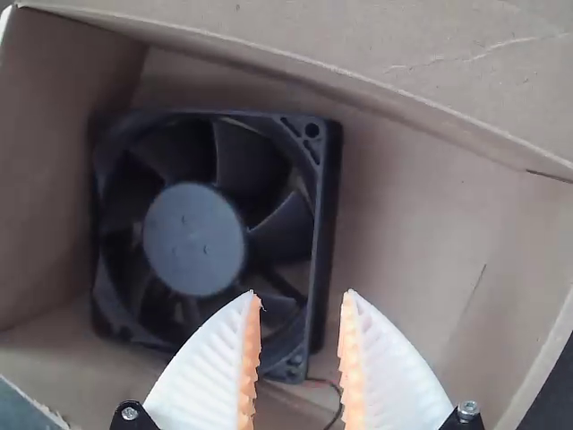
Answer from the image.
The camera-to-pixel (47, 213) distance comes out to seventeen centimetres.
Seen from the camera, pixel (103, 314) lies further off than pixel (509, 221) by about three centimetres.
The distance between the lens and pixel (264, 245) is seventeen centimetres.
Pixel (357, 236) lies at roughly eighteen centimetres from the camera.
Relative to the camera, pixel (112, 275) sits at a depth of nineteen centimetres.
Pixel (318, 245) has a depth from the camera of sixteen centimetres.
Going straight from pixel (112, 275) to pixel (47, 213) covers four centimetres.
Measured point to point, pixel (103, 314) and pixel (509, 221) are sixteen centimetres apart.
